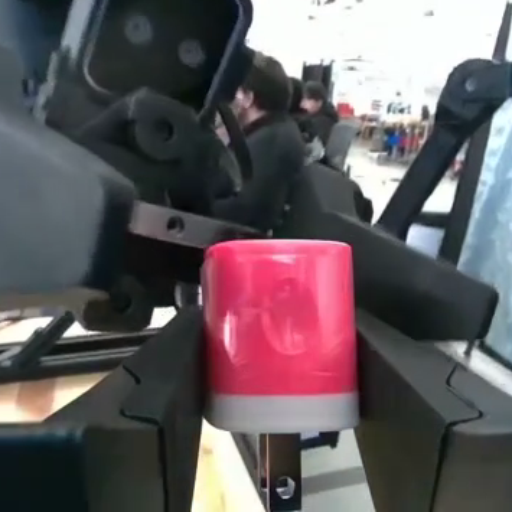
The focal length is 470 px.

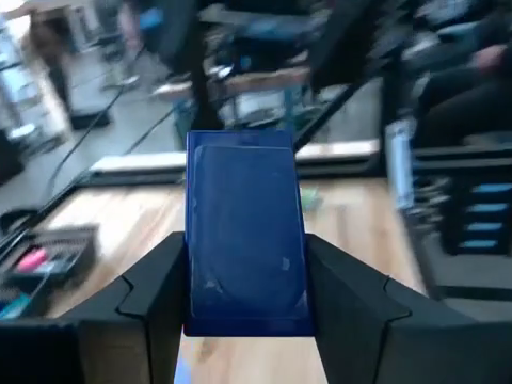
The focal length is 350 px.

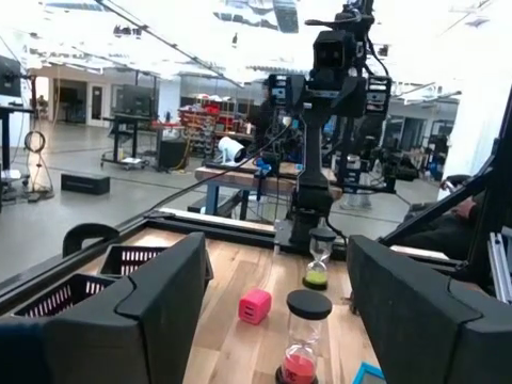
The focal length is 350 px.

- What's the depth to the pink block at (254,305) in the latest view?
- 47.1 centimeters.
